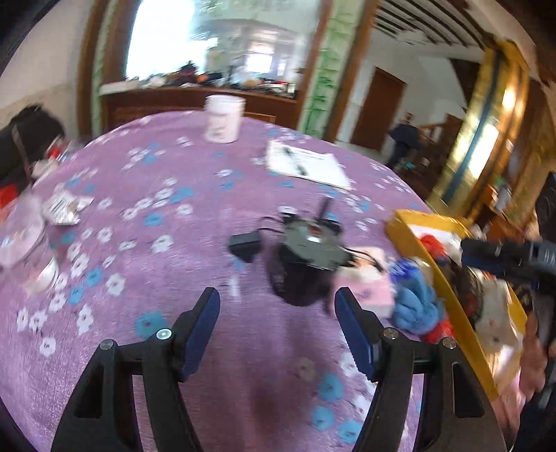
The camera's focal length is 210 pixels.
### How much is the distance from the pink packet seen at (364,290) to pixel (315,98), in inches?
52.5

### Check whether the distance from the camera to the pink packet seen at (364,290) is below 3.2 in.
no

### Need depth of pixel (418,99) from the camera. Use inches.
141.5

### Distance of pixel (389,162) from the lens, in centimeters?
288.8

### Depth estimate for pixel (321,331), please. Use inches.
6.6

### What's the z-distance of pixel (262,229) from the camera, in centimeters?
24.8

